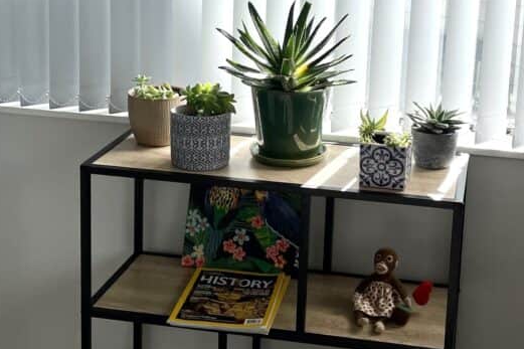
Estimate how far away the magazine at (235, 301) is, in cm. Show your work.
Endpoints: (178, 298), (280, 306)
Physical size ≈ 23.6 cm
Apparent size = √((280 - 178)² + (306 - 298)²) = 102 px
Focal length ≈ 970 px
Distance from the camera = focal length · physical size / apparent size = 970 · 23.6 / 102 = 224.4 cm
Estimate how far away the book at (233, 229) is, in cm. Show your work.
Endpoints: (184, 230), (299, 230)
Physical size ≈ 28.5 cm
Apparent size = 299 - 184 = 115 px
Distance from the camera = focal length · physical size / apparent size = 970 · 28.5 / 115 = 240.4 cm
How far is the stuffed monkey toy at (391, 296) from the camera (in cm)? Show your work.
Endpoints: (397, 261), (352, 313)
Physical size ≈ 15.6 cm
Apparent size = √((397 - 352)² + (313 - 261)²) = 69 px
Distance from the camera = focal length · physical size / apparent size = 970 · 15.6 / 69 = 219.3 cm
